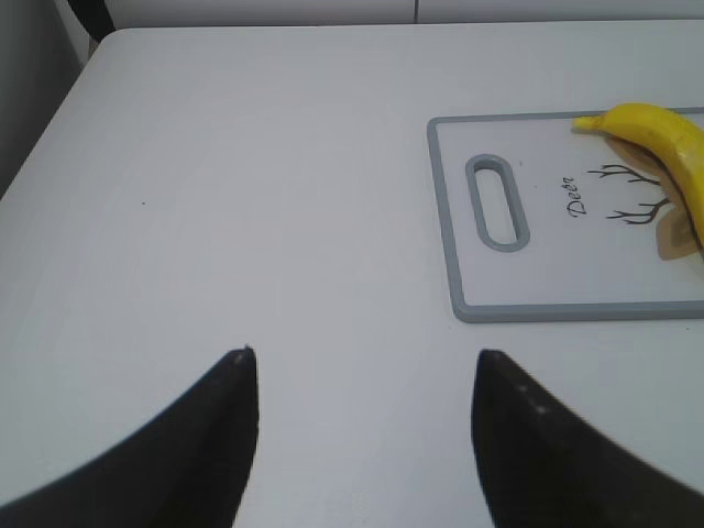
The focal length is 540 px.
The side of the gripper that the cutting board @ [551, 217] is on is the right.
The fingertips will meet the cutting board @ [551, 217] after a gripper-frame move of 6.1 inches to the right, 2.3 inches down and 12.6 inches forward.
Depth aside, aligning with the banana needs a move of 10.0 inches to the right and 0.2 inches up.
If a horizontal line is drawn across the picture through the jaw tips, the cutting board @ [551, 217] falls above it.
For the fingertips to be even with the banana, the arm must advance 14.3 inches.
